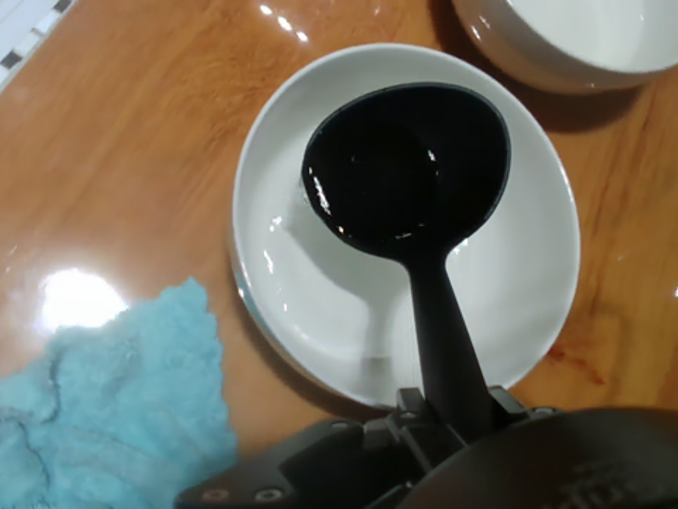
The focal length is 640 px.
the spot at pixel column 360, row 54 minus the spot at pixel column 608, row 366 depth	-10 centimetres
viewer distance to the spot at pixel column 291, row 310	35 centimetres
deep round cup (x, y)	column 406, row 167
